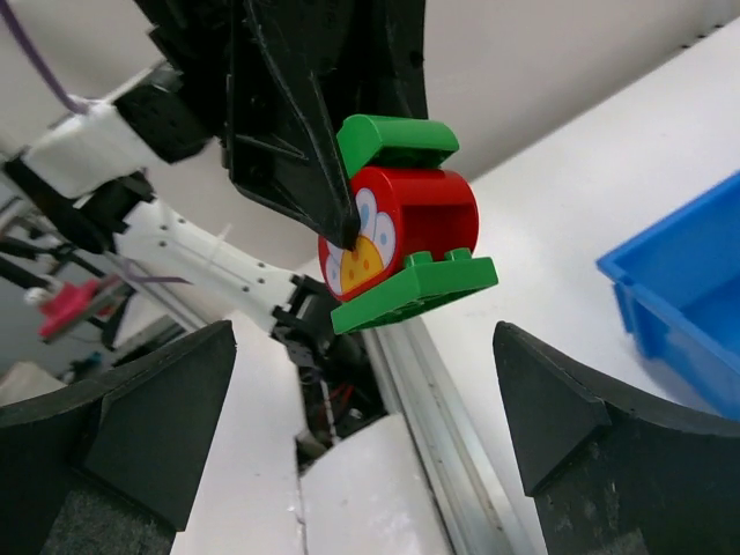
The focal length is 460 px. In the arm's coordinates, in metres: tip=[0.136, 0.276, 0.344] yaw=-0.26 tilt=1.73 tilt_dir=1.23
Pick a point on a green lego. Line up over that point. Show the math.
Green lego: pixel (428, 283)
Where the gripper would land: below the image
Gap right in the image ≈ 0.028 m
Gap up in the image ≈ -0.002 m
Image right, in the arm's axes = (cos(yaw), sin(yaw)) = (cos(-0.26), sin(-0.26)) = (0.966, -0.257)
Image up, in the arm's axes = (-sin(yaw), cos(yaw)) = (0.257, 0.966)
Move = gap right * image right + gap up * image up = 0.028 * (0.966, -0.257) + (-0.002) * (0.257, 0.966) = (0.027, -0.009) m
New position = tip + move = (0.136, 0.276) + (0.027, -0.009) = (0.163, 0.267) m
Length of the move = sqrt(0.027^2 + (-0.009)^2) = 0.028 m
Lined up before moving (within 0.02 m)? 0.028 >= 0.02, so no
